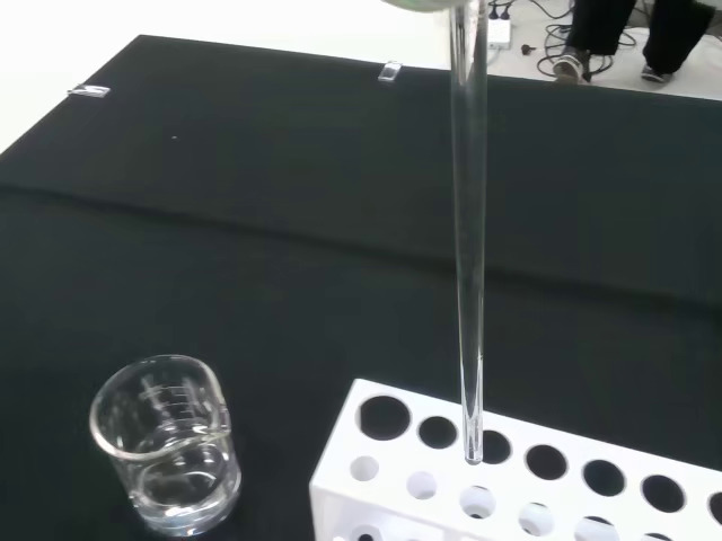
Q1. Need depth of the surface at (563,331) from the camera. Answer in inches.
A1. Approx. 21.3 in.

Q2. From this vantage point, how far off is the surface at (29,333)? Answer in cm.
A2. Approx. 54.9 cm.

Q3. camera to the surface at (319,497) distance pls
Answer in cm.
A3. Approx. 35.6 cm.

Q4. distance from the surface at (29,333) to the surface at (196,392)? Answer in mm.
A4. Approx. 213 mm.

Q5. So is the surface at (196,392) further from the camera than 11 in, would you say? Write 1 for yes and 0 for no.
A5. 1

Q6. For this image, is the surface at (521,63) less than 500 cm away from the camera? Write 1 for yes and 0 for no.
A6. 1

